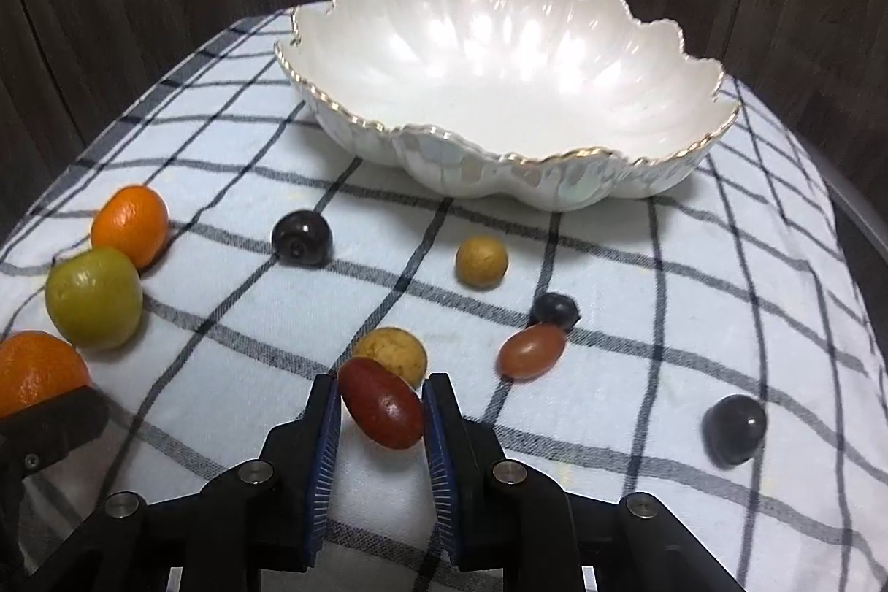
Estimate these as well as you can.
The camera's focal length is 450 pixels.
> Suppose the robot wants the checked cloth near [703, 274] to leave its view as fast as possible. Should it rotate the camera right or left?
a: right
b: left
b
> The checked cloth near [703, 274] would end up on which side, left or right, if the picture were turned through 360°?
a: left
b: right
b
